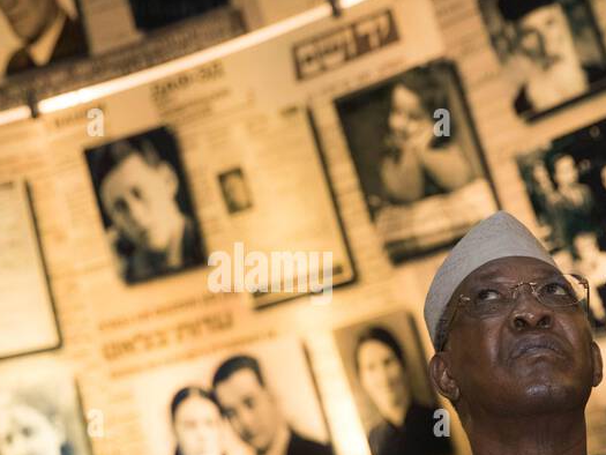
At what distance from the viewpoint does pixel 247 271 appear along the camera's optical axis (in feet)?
13.3

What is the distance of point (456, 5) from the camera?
393cm

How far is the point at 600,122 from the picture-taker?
3.68m

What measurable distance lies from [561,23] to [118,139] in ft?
4.70

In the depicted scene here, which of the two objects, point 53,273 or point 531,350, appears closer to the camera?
point 531,350

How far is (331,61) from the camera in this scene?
408cm

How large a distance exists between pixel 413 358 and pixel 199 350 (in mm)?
677

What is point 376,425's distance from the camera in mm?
3810

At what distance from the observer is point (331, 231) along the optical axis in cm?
397

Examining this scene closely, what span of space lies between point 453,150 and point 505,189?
20 cm

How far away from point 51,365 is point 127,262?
1.35 feet

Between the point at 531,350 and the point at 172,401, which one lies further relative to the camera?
the point at 172,401

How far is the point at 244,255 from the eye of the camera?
4060 millimetres

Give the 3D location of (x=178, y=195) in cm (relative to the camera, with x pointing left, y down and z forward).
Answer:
(39, -10, 416)

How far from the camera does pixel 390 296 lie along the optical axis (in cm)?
388

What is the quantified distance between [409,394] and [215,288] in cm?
70

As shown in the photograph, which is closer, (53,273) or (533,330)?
(533,330)

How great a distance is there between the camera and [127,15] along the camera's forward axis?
431 cm

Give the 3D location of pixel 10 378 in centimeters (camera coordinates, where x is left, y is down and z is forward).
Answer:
(94, 48, 422)

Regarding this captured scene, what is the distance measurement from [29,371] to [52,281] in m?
0.30

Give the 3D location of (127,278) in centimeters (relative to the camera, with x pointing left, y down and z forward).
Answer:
(55, 16, 418)
